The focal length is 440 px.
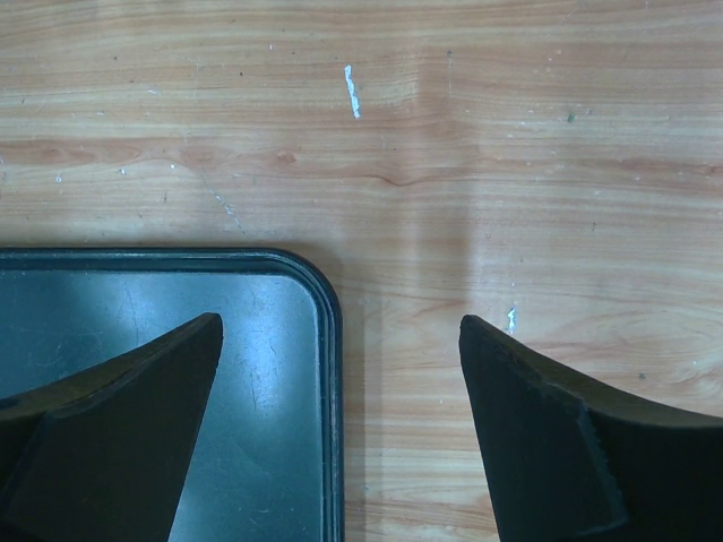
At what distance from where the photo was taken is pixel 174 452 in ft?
0.37

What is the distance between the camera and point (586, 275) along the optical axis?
0.726ft

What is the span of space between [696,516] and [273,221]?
209 millimetres

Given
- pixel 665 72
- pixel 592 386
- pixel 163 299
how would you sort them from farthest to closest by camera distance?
pixel 163 299 > pixel 665 72 > pixel 592 386

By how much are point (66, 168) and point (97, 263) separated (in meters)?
0.06

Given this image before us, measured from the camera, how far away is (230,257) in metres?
0.22

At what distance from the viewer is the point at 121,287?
24.7cm

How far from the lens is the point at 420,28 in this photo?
21.4cm

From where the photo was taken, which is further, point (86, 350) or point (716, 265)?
point (86, 350)

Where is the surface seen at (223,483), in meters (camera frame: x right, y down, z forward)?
(-0.081, 0.124, 0.256)

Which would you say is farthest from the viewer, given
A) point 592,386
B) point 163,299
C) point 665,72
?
point 163,299

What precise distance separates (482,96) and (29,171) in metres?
0.25

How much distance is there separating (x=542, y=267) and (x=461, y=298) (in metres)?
0.04

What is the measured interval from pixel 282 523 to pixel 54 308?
7.18 inches

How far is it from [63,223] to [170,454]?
0.649 feet

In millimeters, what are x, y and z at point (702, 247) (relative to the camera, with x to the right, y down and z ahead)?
(166, -12, 214)

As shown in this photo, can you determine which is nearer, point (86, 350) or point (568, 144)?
point (568, 144)

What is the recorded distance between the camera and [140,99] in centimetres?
23.3

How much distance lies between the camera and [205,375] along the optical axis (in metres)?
0.13

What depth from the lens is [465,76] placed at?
0.21 meters

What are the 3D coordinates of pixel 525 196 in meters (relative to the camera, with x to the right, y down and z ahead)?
(0.082, -0.037, 0.219)

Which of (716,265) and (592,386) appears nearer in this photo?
(592,386)

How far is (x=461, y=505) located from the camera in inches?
9.58
